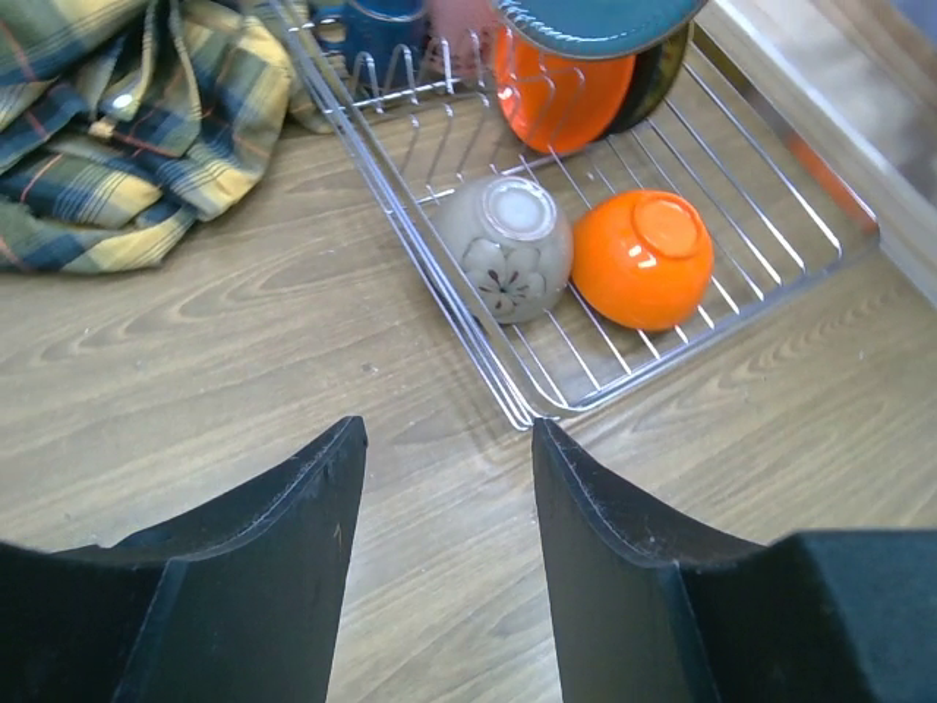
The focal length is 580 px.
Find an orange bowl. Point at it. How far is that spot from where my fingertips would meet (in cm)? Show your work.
Where the fingertips would meet: at (447, 431), depth ≈ 14.9 cm
Orange bowl: at (641, 257), depth ≈ 40.6 cm
Ahead = object depth - fingertip depth = 40.6 - 14.9 = 25.7 cm
Right of the fingertips ≈ 12.7 cm
Down from the fingertips ≈ -9.1 cm
Distance = sqrt(ahead^2 + right^2 + down^2) = sqrt(25.7^2 + 12.7^2 + (-9.1)^2) = 30.1 cm
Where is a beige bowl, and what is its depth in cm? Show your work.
Pixel: (502, 246)
Edges: (470, 182), (555, 304)
Size in the image = sqrt((555 - 470)^2 + (304 - 182)^2) = 149 px
Physical size ≈ 10.4 cm
Depth = focal length * physical size / size in the image = 580 * 10.4 / 149 = 40.5 cm
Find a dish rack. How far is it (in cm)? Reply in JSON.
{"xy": [762, 220], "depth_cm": 55.1}
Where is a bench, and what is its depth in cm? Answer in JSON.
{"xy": [220, 396], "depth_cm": 38.1}
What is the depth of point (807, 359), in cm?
49.2
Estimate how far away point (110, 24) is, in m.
0.39
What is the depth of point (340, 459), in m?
0.12
